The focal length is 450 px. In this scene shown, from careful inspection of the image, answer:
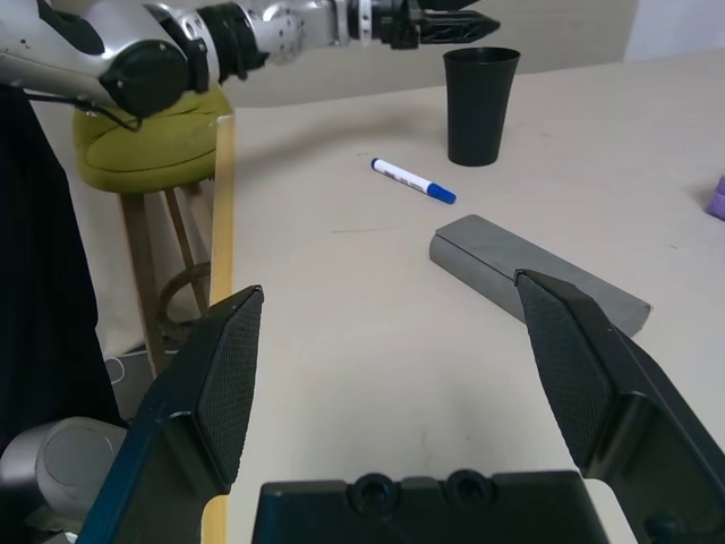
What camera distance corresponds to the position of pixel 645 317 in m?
0.295

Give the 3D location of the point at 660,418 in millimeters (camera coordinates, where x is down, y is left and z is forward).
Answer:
(24, -50, 74)

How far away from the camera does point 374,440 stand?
255 millimetres

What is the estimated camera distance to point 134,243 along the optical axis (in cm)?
102.6

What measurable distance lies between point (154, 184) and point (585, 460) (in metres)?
0.914

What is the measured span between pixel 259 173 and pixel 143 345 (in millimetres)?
1064

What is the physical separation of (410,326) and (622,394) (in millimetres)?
250

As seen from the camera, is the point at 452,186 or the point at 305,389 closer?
the point at 305,389

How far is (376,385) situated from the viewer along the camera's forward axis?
286mm

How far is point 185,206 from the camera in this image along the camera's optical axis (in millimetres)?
1149

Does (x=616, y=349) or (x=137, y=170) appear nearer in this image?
(x=616, y=349)

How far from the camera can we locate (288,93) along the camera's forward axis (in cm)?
112.0

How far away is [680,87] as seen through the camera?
73.0 centimetres

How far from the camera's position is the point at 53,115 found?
993 mm

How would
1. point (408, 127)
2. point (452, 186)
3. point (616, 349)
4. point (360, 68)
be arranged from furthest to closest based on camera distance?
point (360, 68) > point (408, 127) > point (452, 186) > point (616, 349)

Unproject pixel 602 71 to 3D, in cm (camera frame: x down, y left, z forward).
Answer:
(-38.3, -46.5, 84.6)

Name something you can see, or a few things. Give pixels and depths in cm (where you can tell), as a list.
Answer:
- blue-capped marker pen [414,183]: 50.0 cm
- upright black cup [480,88]: 48.3 cm
- beige table [340,328]: 33.1 cm
- grey glasses case [499,253]

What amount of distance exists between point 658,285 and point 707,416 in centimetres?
12.3
